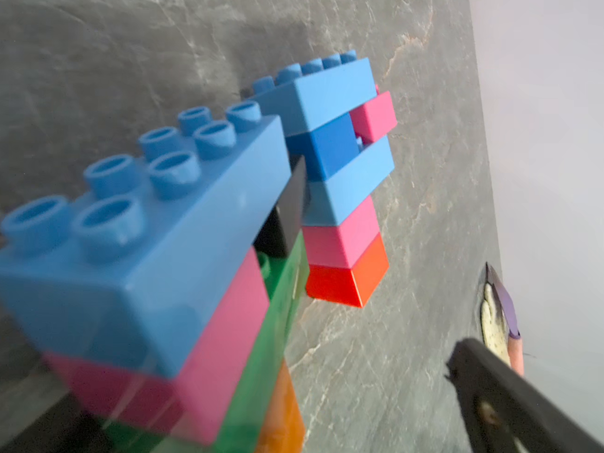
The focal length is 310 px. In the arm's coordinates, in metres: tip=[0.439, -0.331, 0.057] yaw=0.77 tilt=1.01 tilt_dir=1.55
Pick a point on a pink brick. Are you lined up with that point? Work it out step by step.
Pink brick: pixel (335, 245)
Spot straight below the gripper: (220, 332)
Gap right in the picture ~ 0.036 m
Gap up in the picture ~ 0.031 m
Picture right, in the arm's axes = (cos(yaw), sin(yaw)) = (cos(0.77), sin(0.77)) = (0.718, 0.696)
Picture up, in the arm's axes = (-sin(yaw), cos(yaw)) = (-0.696, 0.718)
Move = gap right * picture right + gap up * picture up = 0.036 * (0.718, 0.696) + 0.031 * (-0.696, 0.718) = (0.004, 0.047) m
New position = tip + move = (0.439, -0.331) + (0.004, 0.047) = (0.443, -0.284) m
Distance to move = sqrt(0.004**2 + 0.047**2) = 0.047 m
Lined up (within 0.02 m)? 0.047 >= 0.02, so no
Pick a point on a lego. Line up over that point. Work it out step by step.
Lego: pixel (311, 94)
Spot straight below the gripper: (220, 332)
Gap right in the picture ~ 0.013 m
Gap up in the picture ~ 0.085 m
Picture right, in the arm's axes = (cos(yaw), sin(yaw)) = (cos(0.77), sin(0.77)) = (0.718, 0.696)
Picture up, in the arm's axes = (-sin(yaw), cos(yaw)) = (-0.696, 0.718)
Move = gap right * picture right + gap up * picture up = 0.013 * (0.718, 0.696) + 0.085 * (-0.696, 0.718) = (-0.050, 0.070) m
New position = tip + move = (0.439, -0.331) + (-0.050, 0.070) = (0.389, -0.261) m
Distance to move = sqrt((-0.050)**2 + 0.070**2) = 0.086 m
Lined up before moving (within 0.02 m)? 0.086 >= 0.02, so no
